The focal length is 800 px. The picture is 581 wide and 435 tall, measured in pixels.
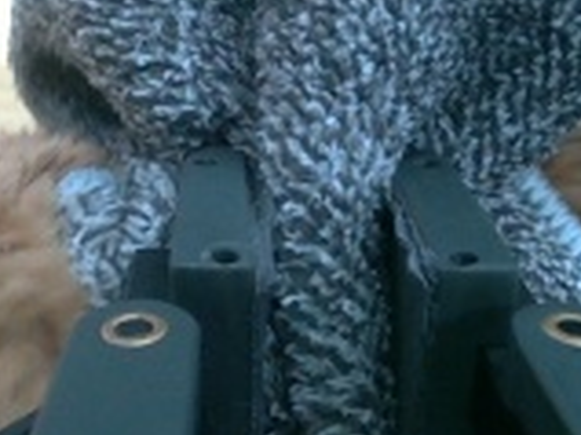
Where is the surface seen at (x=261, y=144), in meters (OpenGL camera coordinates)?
(-0.004, 0.009, -0.102)

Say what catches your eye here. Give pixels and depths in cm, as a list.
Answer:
- grey knitted garment (345,23): 9.9 cm

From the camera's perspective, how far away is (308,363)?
93mm

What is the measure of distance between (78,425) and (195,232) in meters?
0.029

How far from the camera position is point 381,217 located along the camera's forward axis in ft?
0.324

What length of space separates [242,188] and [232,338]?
2.1cm

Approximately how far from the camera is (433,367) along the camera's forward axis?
0.279ft

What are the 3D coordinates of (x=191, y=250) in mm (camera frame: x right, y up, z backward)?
(-11, -4, -84)

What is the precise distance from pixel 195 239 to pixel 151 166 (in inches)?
1.16

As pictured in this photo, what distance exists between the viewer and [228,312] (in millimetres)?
83

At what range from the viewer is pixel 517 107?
11.0 cm

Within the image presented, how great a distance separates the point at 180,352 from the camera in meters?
0.073

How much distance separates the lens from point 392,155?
102 mm

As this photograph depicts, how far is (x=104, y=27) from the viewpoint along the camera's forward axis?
10.5cm
